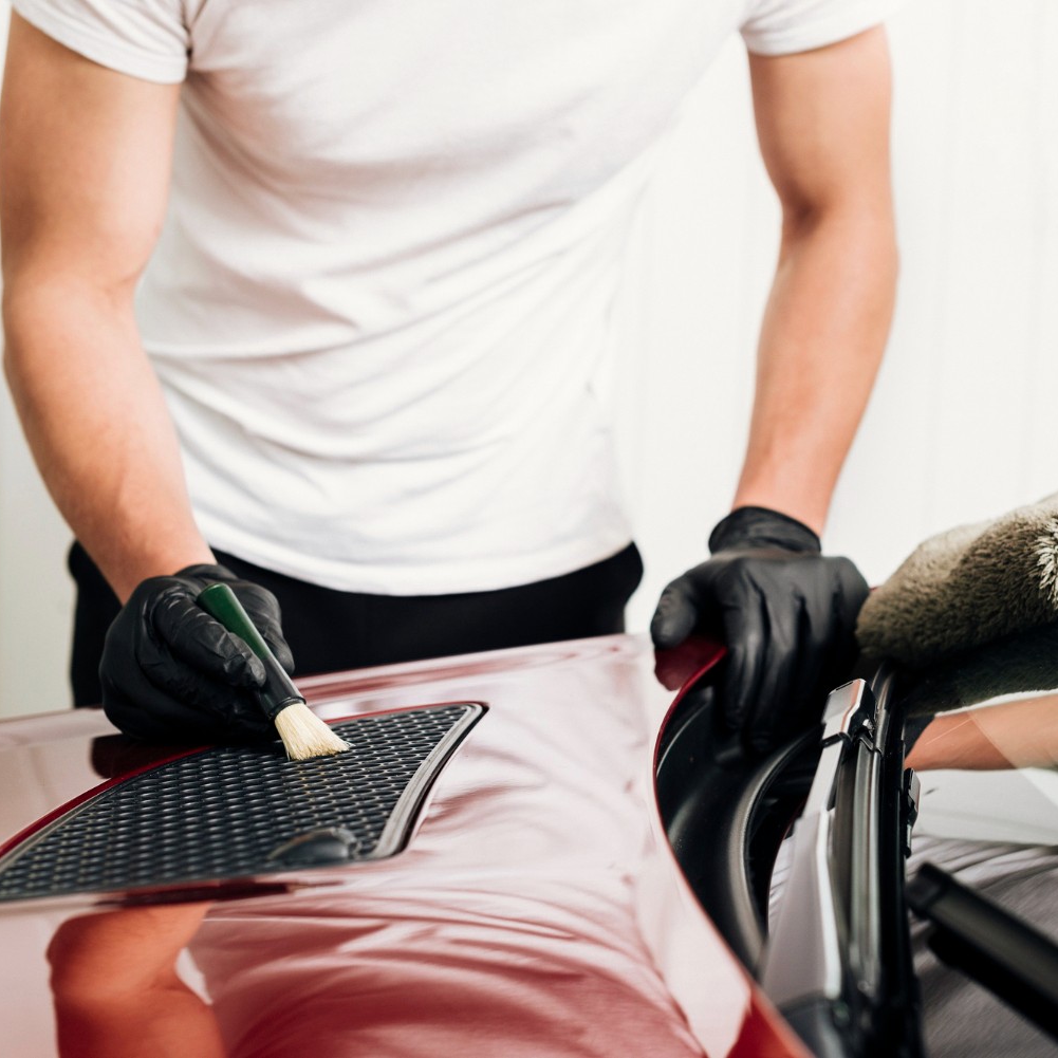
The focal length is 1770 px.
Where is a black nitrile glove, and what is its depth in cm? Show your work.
Location: (768, 623)
Opposite edges: (749, 507), (784, 737)
Size in the image = √((784 - 749)² + (737 - 507)²) = 233 px
True size ≈ 14.3 cm
Depth = focal length × true size / size in the image = 1770 × 14.3 / 233 = 108.6 cm
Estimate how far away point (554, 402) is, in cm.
154.1
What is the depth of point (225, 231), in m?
1.380
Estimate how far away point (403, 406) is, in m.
1.441
